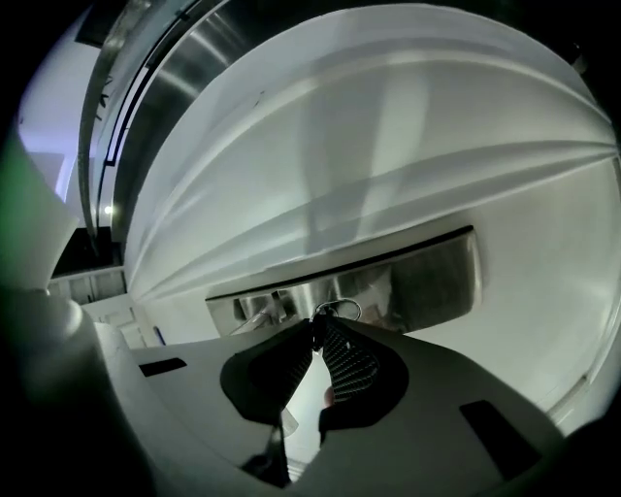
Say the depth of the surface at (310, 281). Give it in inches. Approx. 4.6 inches.
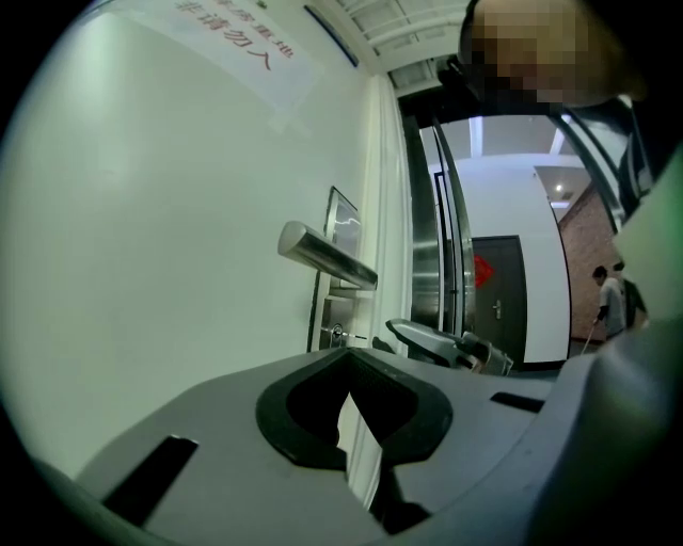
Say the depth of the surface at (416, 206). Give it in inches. Approx. 24.2 inches.
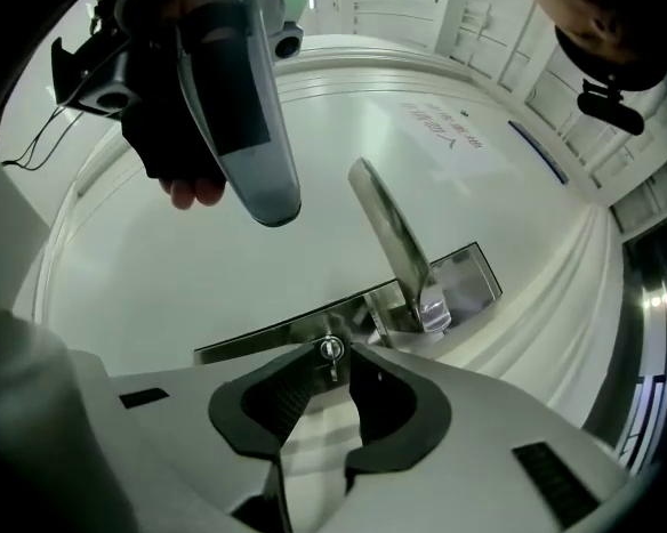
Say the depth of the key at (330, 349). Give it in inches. Approx. 5.3 inches.
